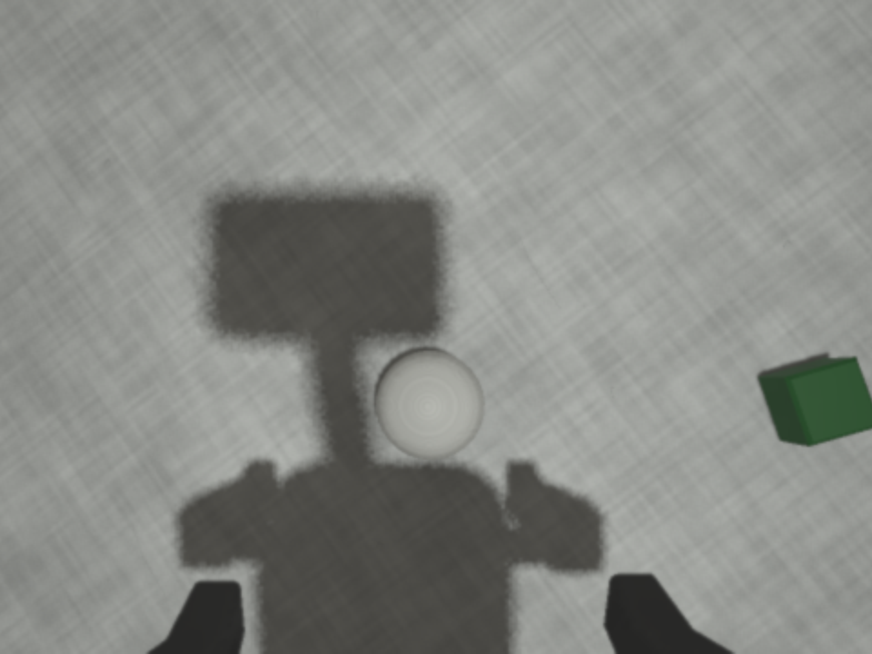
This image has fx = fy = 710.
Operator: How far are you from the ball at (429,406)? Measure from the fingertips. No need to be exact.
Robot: 4 inches
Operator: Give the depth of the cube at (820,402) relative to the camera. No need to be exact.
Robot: 10 inches
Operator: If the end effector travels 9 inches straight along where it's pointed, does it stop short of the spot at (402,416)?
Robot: no
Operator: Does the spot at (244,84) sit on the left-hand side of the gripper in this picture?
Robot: yes
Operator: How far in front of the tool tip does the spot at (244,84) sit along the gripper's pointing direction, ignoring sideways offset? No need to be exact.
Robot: 9 inches
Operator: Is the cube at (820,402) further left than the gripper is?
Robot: no
